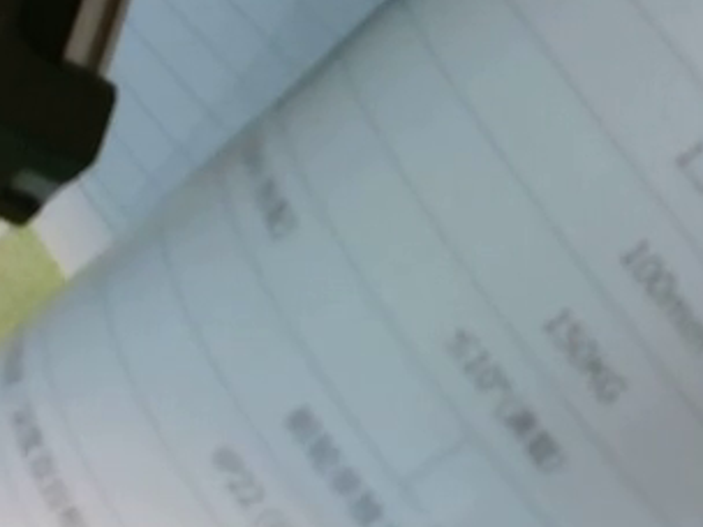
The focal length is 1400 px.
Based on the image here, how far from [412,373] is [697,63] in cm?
3.4

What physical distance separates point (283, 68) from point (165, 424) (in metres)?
0.112

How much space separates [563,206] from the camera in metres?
0.116

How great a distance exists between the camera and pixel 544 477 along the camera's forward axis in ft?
0.386

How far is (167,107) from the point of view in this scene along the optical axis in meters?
0.240

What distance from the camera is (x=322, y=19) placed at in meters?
0.228

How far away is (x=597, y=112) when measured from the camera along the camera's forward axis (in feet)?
0.381

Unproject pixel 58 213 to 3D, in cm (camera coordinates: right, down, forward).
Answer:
(-5.2, -0.9, 24.8)

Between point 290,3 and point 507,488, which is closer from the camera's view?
point 507,488

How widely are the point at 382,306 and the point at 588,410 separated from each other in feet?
0.065

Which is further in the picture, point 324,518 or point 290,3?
point 290,3

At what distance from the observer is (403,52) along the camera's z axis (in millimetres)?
130

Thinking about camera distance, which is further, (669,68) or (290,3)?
(290,3)

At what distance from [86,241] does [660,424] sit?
0.149 m

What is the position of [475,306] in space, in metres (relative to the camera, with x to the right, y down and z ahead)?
(0.010, 0.004, 0.119)

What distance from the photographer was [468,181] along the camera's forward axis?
0.120 m

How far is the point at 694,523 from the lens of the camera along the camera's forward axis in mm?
116

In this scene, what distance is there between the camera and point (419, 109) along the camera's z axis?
125 millimetres

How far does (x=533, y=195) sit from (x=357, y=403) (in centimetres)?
2.3

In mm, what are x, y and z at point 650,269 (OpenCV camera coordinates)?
(24, 0, 114)

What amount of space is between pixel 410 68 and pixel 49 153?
1.31 inches
